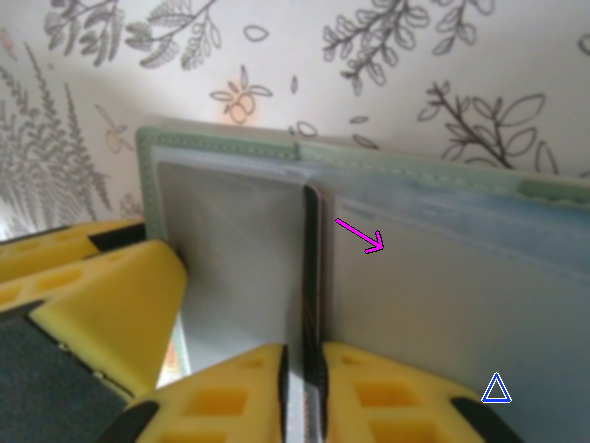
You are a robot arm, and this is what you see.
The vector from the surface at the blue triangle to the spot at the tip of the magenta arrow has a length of thirty-four millimetres.
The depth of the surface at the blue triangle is sixty-seven millimetres.
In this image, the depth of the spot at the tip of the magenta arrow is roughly seventy-four millimetres.
